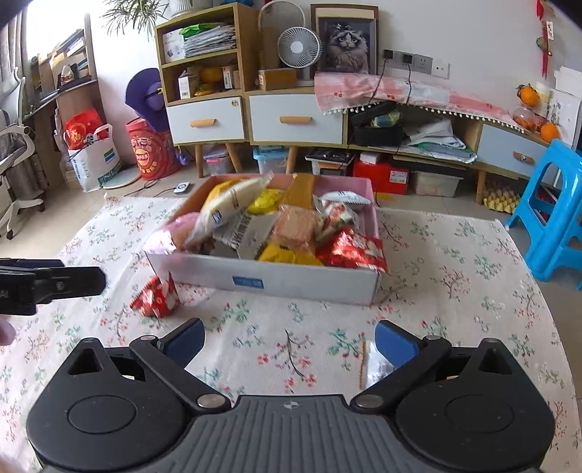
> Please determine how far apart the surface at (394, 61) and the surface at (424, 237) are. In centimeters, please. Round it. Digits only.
101
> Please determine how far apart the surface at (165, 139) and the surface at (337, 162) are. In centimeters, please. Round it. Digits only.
89
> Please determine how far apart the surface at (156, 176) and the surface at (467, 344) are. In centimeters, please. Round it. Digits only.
149
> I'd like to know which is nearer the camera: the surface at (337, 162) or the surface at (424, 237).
surface at (424, 237)
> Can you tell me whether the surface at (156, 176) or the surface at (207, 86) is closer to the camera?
surface at (207, 86)
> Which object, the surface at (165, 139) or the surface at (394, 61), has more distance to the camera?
surface at (165, 139)
